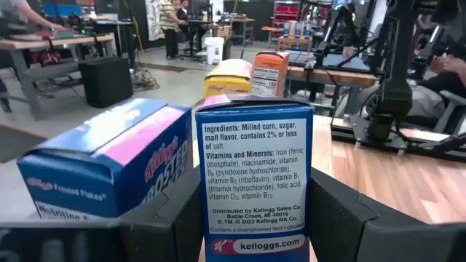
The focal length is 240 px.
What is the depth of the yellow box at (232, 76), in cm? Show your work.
True size ≈ 4.1 cm
Edges: (205, 80), (251, 74)
Size in the image = √((251 - 205)² + (80 - 74)²) = 46 px
Distance from the camera = focal length · true size / size in the image = 240 · 4.1 / 46 = 21.4 cm
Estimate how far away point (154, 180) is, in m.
0.105
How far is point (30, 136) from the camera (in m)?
2.336
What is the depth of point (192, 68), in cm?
537.0
